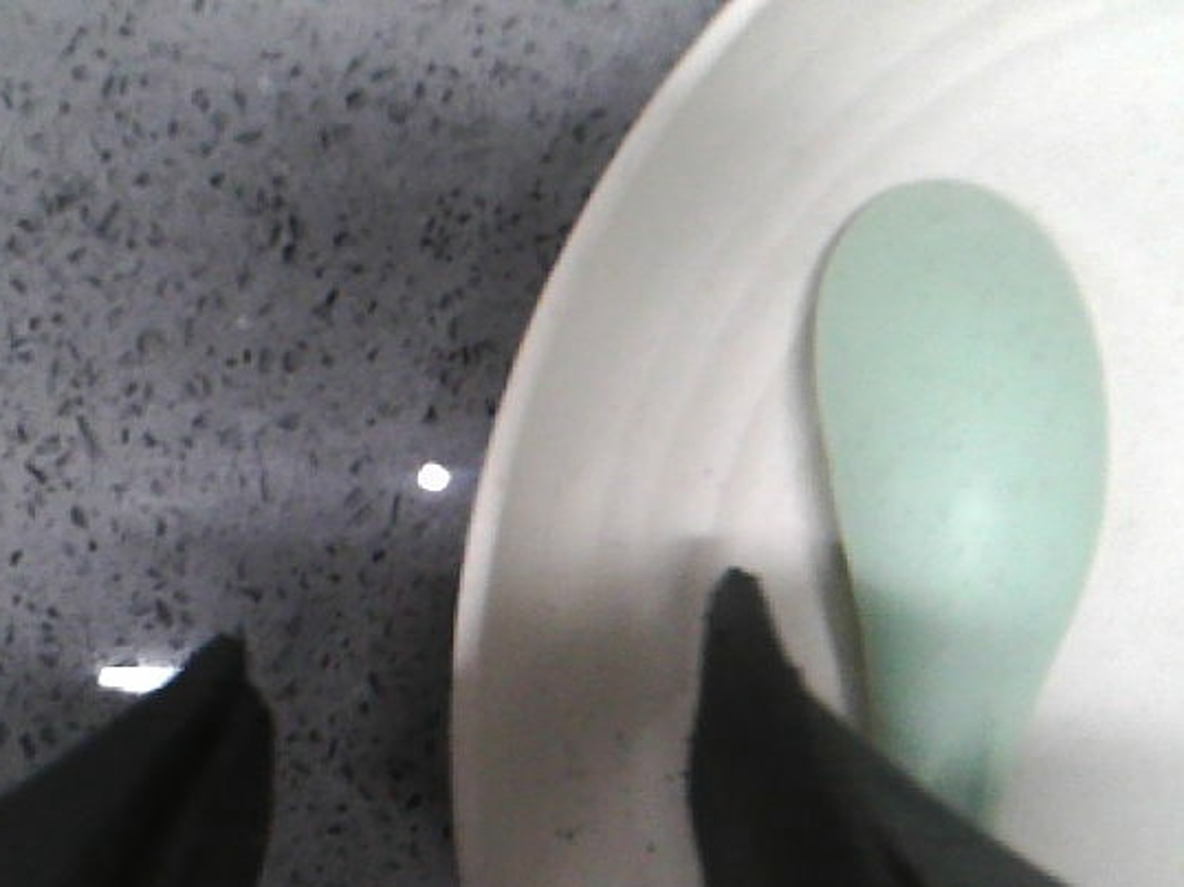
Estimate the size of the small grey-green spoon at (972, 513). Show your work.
True size ≈ 7.4 cm
Edge pixels: (936, 181), (1002, 776)
Size in the image = sqrt((1002 - 936)^2 + (776 - 181)^2) = 599 px
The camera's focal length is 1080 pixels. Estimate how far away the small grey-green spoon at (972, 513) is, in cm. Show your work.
Distance = focal length * true size / size in the image = 1080 * 7.4 / 599 = 13.3 cm
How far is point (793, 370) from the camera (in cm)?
14.0
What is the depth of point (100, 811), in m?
0.082
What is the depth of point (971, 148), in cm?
13.9
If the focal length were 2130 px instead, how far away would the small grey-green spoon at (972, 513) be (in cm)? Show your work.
Distance = focal length * true size / size in the image = 2130 * 7.4 / 599 = 26.3 cm
